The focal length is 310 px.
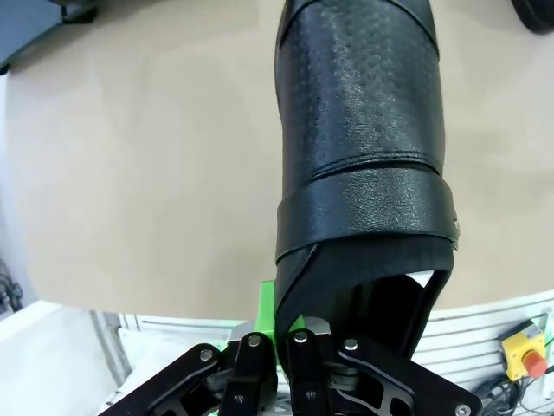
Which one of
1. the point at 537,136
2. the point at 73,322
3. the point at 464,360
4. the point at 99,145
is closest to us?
the point at 537,136

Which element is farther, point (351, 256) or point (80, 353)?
point (80, 353)

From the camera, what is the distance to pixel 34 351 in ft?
3.417

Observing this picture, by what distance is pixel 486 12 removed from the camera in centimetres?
23.6

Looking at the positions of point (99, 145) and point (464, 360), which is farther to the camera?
point (464, 360)

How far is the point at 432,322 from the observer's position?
0.445 metres

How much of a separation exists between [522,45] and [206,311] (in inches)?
18.96

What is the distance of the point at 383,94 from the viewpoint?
0.316ft

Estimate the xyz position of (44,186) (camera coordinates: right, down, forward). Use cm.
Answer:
(-34.8, -3.9, 37.4)

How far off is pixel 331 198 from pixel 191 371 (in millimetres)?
72

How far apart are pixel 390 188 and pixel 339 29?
0.060m

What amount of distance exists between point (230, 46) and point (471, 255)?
335 mm

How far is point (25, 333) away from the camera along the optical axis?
101.5 centimetres

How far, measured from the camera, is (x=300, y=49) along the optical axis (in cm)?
10.5

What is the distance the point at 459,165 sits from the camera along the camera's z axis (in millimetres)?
277

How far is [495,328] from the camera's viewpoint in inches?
16.84

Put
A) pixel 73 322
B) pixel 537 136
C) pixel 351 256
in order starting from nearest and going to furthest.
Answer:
pixel 351 256, pixel 537 136, pixel 73 322

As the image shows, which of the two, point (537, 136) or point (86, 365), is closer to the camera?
point (537, 136)

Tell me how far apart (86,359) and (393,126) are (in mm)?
1869

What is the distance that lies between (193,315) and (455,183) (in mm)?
332

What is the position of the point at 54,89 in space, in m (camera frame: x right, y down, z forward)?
(-0.321, -0.176, 0.342)

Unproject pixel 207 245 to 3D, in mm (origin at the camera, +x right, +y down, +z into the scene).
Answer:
(-79, 36, 340)

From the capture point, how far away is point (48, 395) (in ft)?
3.440
